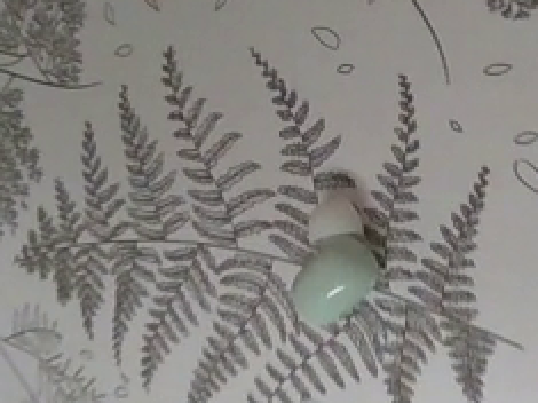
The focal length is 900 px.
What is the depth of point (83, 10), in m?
0.258
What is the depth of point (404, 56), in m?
0.198
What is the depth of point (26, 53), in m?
0.273
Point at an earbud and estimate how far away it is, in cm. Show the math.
Location: (337, 278)
Endpoints: (324, 325), (354, 208)
Span in pixels = √((354 − 324)² + (325 − 208)²) = 121 px
True span ≈ 2.7 cm
Distance = focal length × true span / span in pixels = 900 × 2.7 / 121 = 20.1 cm
